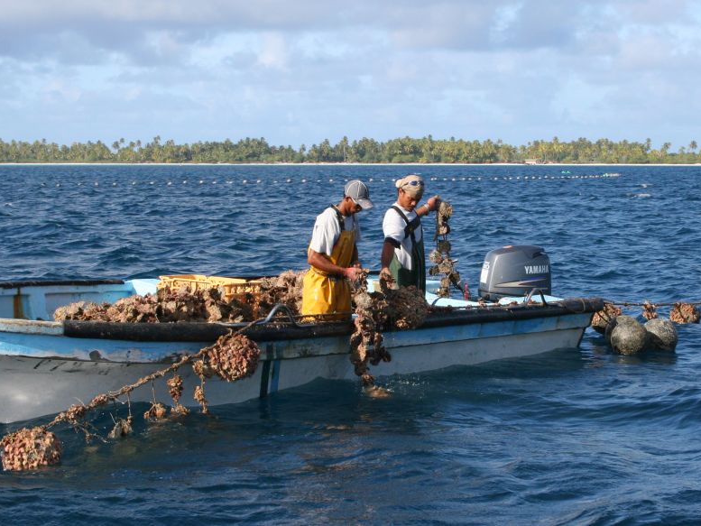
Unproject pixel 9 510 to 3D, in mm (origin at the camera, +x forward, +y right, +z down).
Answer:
(7273, -2393, 1736)

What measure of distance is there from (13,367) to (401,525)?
3860mm

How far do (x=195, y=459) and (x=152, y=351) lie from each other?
1.22 m

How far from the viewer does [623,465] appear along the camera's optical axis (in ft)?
27.4

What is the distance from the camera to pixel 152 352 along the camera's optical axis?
916 cm

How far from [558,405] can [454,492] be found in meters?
3.00

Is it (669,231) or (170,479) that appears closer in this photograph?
(170,479)

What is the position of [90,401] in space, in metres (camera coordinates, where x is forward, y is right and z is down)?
(9.12, -2.29, 1.23)

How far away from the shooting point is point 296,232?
32156 millimetres

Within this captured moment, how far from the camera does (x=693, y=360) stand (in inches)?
501

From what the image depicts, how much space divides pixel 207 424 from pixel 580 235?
23711mm

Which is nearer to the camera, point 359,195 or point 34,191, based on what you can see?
point 359,195

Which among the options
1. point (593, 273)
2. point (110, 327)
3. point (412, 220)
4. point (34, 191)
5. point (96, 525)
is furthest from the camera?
point (34, 191)

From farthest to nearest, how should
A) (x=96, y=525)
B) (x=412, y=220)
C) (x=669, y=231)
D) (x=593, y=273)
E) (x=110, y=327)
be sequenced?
(x=669, y=231) → (x=593, y=273) → (x=412, y=220) → (x=110, y=327) → (x=96, y=525)

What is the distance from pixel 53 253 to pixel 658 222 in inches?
903

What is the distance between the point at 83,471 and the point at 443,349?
14.5 feet

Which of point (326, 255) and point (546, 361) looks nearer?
point (326, 255)

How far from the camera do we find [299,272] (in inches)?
454

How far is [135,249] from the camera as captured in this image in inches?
1011

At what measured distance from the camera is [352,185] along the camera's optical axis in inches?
367

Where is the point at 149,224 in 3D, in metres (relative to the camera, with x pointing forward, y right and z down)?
(35.65, -6.95, -1.34)

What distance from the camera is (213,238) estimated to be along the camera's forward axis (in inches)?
1138

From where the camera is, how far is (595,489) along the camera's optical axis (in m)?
7.71
